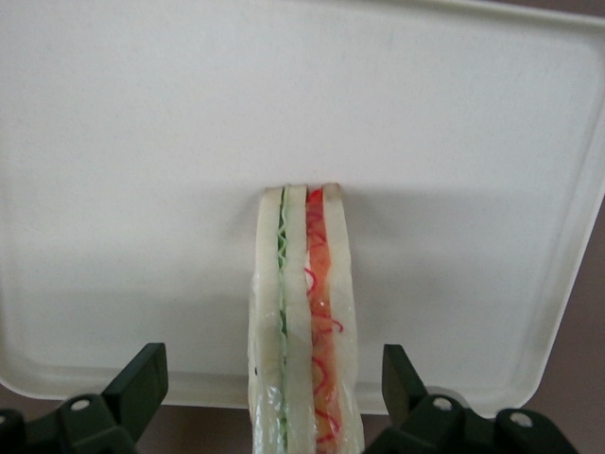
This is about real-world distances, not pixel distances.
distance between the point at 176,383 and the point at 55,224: 132 mm.
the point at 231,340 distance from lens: 251 mm.
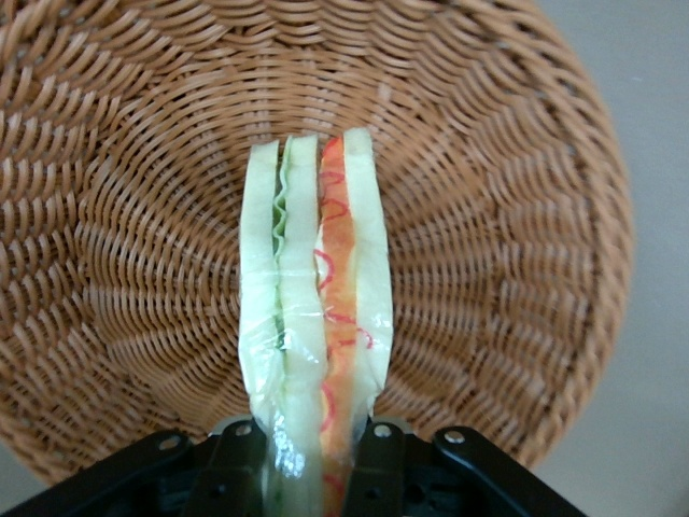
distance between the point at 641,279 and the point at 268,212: 211 mm.
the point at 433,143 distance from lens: 196 mm.
